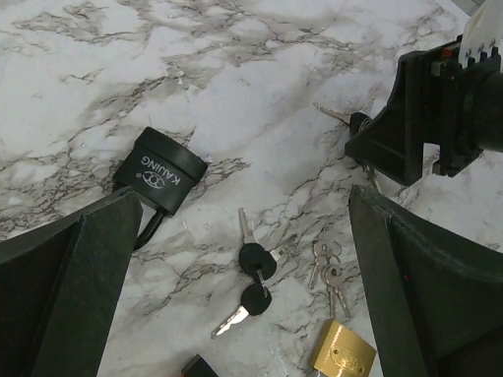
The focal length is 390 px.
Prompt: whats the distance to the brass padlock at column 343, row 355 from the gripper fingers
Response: 219 millimeters.

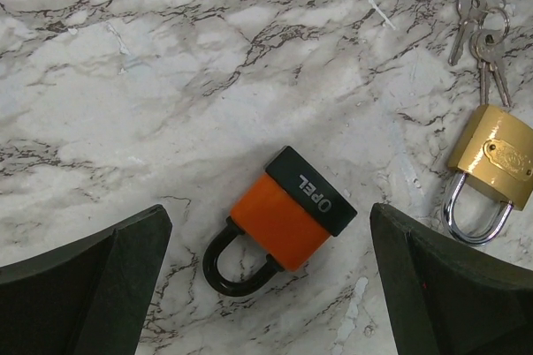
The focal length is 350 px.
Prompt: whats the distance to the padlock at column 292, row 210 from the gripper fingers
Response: 11 millimeters.

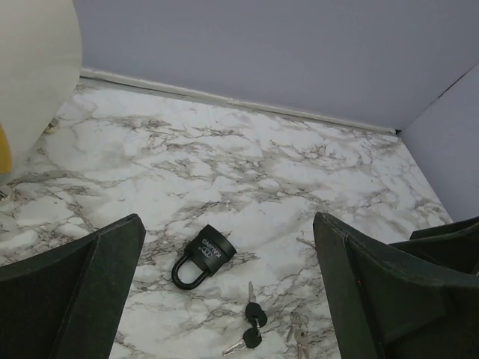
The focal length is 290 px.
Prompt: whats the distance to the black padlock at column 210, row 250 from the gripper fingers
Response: 254 millimeters.

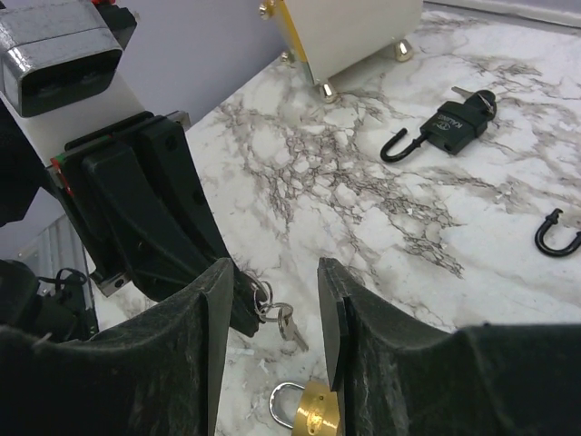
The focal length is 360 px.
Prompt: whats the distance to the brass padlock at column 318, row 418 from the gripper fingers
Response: 207 millimeters.

